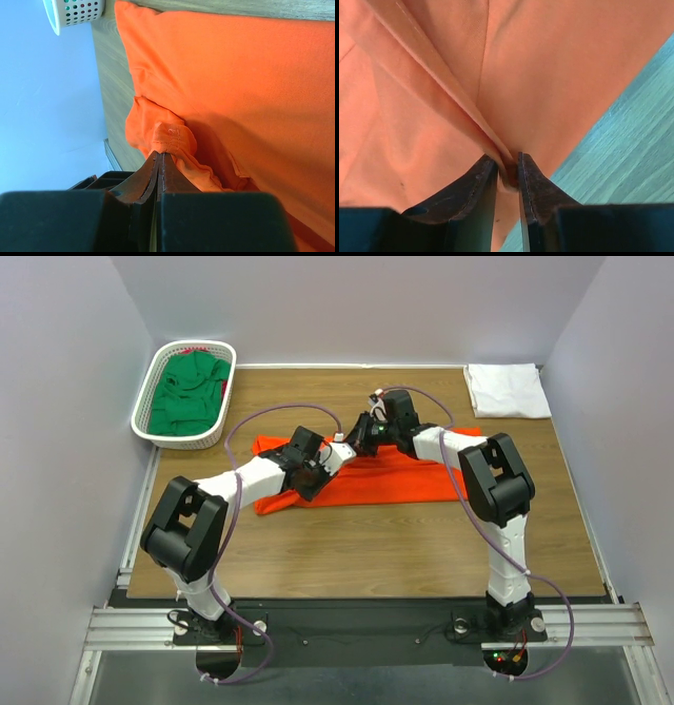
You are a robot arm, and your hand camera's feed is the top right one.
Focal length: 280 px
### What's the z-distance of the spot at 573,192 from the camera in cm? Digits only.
17.8

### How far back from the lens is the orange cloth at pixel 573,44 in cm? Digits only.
14.2

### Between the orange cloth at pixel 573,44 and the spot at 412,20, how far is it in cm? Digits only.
8.4

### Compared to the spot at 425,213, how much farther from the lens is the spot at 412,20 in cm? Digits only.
7.4

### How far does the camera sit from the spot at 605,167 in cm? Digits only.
16.9

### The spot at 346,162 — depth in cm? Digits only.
17.6

